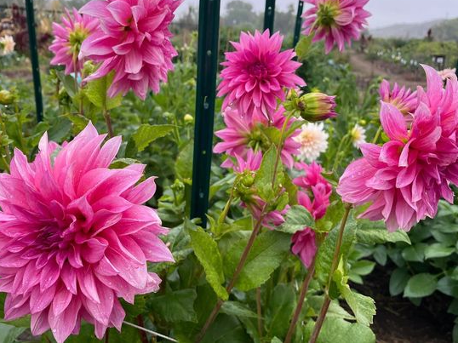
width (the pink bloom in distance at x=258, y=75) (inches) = 5.2
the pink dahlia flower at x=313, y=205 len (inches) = 6.4
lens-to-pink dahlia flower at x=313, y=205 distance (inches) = 41.5
